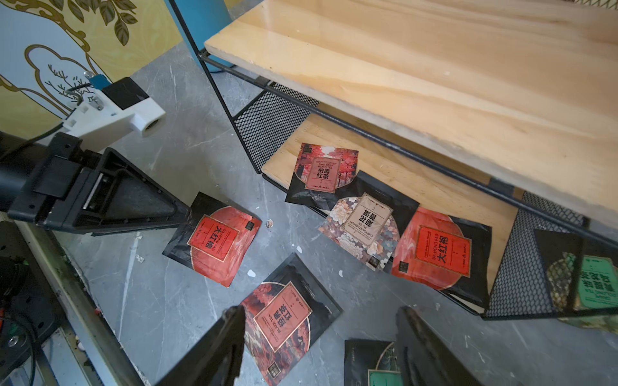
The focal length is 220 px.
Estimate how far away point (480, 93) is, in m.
0.116
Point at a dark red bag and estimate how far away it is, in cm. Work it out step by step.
Position in the image: (287, 317)
Edges: (253, 290), (310, 347)
Size in the image = √((310 − 253)² + (347 − 290)²) = 81 px
Real size ≈ 8.0 cm
Distance from the camera = focal length × real size ÷ size in the image = 220 × 8.0 ÷ 81 = 21.7 cm
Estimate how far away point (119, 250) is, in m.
0.281
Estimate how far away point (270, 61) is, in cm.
14.9
